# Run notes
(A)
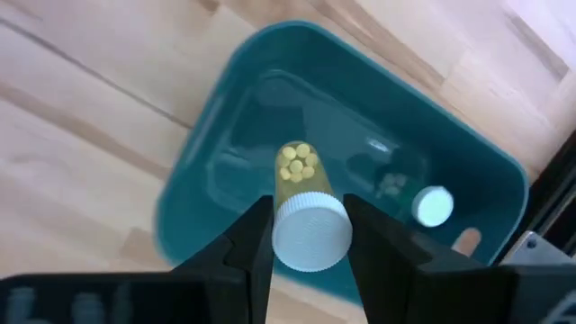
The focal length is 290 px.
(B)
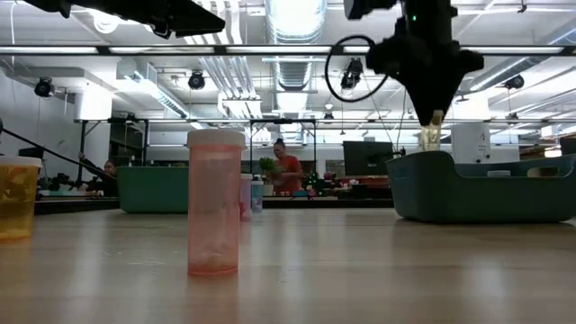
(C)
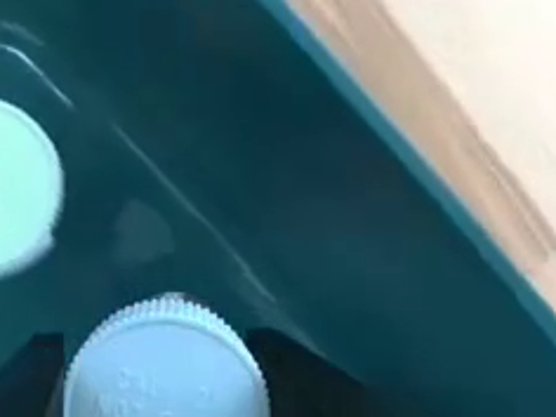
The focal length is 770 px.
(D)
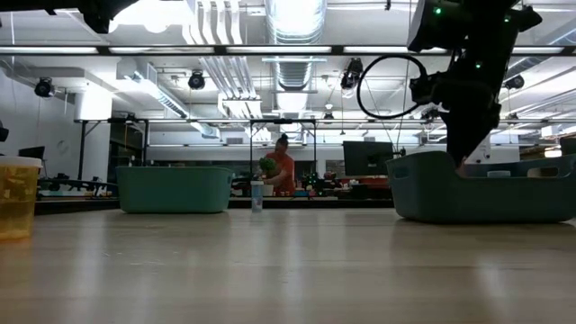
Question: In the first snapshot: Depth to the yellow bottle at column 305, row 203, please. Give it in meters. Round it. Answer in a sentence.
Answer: Looking through the camera, the yellow bottle at column 305, row 203 is about 0.09 metres away.

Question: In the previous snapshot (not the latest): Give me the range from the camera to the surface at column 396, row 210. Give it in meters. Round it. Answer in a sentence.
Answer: From the lens, the surface at column 396, row 210 is about 0.12 metres away.

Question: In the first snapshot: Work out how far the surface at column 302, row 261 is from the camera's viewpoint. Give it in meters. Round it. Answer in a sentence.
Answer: In camera coordinates, the surface at column 302, row 261 has a depth of 0.09 metres.

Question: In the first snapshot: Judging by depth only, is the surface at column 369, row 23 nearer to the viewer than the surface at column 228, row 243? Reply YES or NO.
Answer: NO

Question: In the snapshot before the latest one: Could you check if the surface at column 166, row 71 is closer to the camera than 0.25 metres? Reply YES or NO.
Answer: YES

